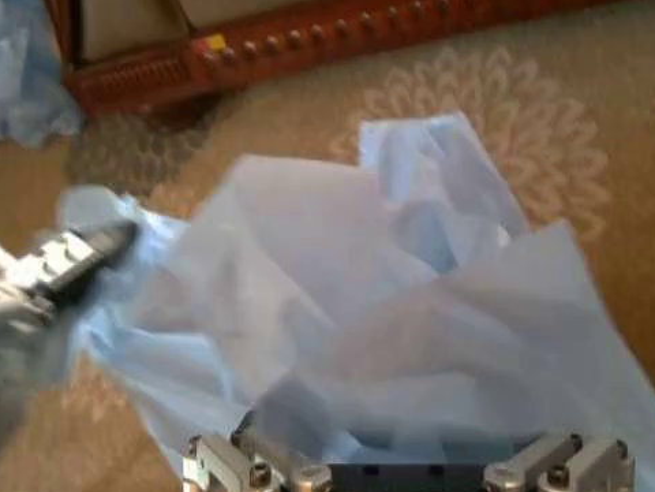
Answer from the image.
1. depth check: pixel (x=557, y=185) beyond pixel (x=64, y=105)? Yes or no?
No.
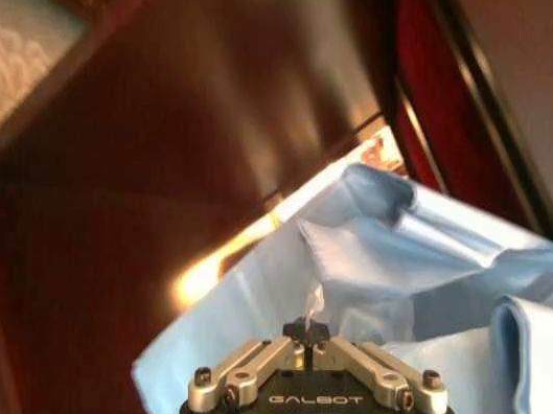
2. depth check: pixel (x=298, y=16) beyond pixel (x=286, y=161)? Yes or no?
No.
